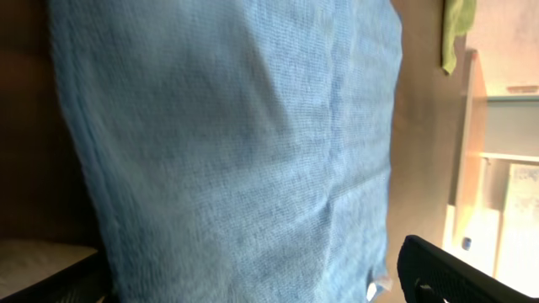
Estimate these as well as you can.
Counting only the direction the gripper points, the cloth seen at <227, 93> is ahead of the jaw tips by 4.6 cm.
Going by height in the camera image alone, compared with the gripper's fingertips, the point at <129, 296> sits lower.
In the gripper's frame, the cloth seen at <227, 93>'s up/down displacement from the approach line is 4.3 cm up.
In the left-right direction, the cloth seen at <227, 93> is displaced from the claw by 1.8 cm left.
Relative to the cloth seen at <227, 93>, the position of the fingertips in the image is lower.
